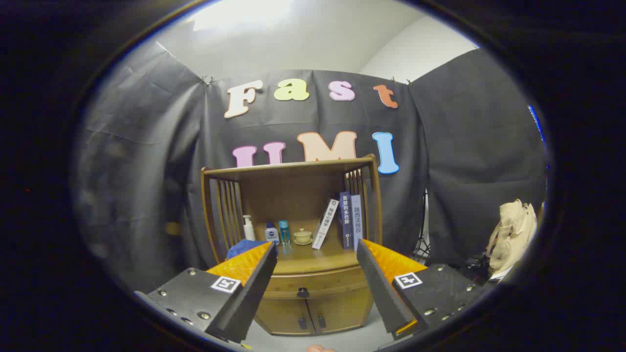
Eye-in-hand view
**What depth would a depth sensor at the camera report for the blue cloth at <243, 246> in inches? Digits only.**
20.6

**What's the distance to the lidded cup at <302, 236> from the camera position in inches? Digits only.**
26.5

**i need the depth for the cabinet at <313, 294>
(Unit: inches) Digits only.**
15.8

